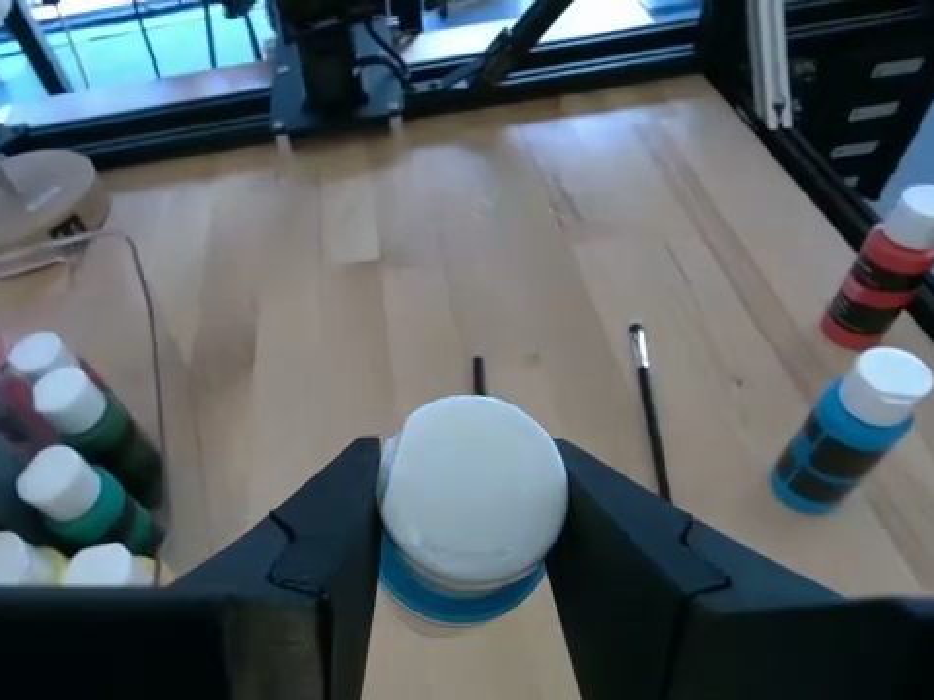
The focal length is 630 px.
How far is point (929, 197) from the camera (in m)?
0.316
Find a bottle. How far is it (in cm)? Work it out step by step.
Location: (905, 244)
Edge pixels: (863, 246), (919, 284)
Span in the image = sqrt((919 - 863)^2 + (284 - 246)^2) = 68 px
Real span: about 3.5 cm
Depth = focal length * real span / span in the image = 630 * 3.5 / 68 = 32.4 cm
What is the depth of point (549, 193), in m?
0.509
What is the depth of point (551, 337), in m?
0.415
